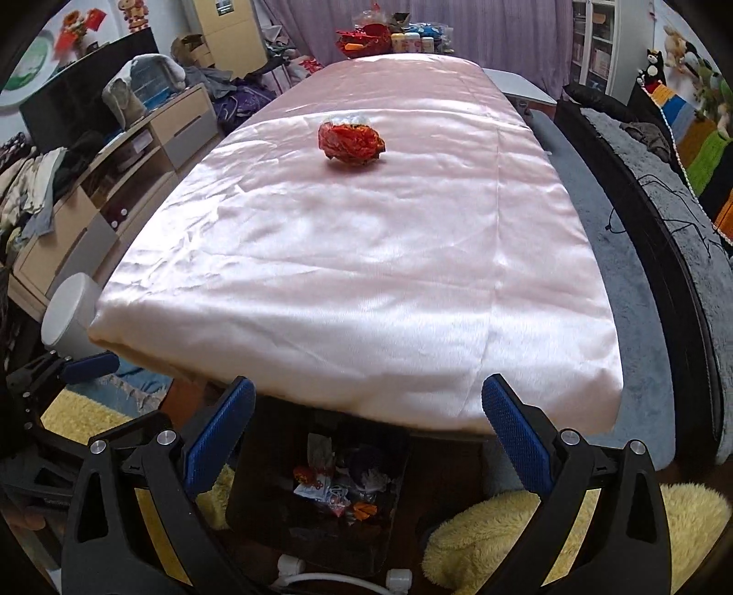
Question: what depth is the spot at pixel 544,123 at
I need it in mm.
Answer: 1150mm.

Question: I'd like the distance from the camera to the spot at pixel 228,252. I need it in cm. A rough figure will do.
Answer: 23cm.

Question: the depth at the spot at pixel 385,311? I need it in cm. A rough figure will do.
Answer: 18cm.

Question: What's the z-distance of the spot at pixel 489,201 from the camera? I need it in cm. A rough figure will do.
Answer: 22cm.

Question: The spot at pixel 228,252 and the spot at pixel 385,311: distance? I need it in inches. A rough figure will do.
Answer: 6in.

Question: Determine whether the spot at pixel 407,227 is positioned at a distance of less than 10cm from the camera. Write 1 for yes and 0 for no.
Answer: 0

